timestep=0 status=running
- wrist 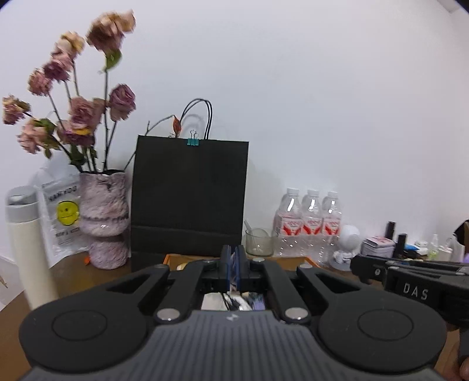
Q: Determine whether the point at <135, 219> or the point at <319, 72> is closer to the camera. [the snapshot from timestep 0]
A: point at <135, 219>
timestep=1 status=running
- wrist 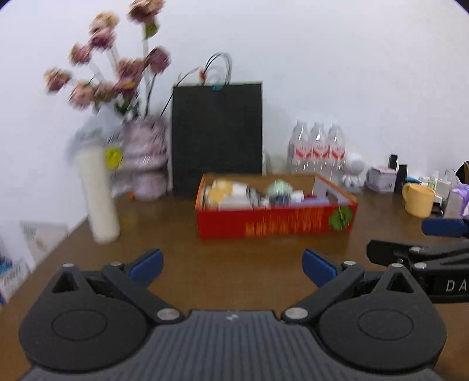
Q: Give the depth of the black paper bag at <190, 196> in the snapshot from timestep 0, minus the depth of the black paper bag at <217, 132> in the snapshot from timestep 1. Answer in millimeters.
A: -111
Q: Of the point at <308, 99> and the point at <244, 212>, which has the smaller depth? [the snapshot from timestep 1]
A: point at <244, 212>
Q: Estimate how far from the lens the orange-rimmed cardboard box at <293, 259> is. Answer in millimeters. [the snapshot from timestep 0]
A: 495
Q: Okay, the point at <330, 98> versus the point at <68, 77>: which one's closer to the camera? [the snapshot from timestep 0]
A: point at <68, 77>
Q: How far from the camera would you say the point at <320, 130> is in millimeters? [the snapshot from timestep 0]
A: 575
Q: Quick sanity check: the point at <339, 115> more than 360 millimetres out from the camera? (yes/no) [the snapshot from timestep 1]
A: Yes
